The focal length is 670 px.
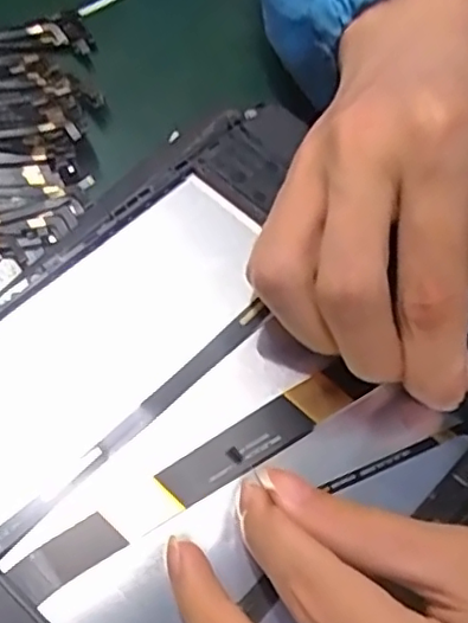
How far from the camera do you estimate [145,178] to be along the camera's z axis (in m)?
0.250

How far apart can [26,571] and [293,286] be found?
10.6cm

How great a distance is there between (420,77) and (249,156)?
6.9 cm

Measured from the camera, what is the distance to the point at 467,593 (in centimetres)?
15.1

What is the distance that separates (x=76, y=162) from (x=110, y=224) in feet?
0.158

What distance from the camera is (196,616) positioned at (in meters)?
0.151

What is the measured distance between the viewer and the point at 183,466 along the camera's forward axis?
18.9 centimetres

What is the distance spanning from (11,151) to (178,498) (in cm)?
16.1

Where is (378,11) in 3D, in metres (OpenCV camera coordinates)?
(0.048, -0.096, 0.256)

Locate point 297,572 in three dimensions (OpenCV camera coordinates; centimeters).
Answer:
(1.5, 6.1, 14.8)

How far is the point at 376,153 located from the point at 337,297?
0.039 m

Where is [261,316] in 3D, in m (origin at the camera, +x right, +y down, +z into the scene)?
(0.008, 0.004, 0.218)

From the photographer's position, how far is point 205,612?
15.1 centimetres

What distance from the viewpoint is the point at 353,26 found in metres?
0.258

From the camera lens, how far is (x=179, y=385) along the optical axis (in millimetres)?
204

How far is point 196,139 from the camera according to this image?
264mm

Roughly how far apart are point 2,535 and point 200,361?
78 millimetres

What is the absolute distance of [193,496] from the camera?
184 mm
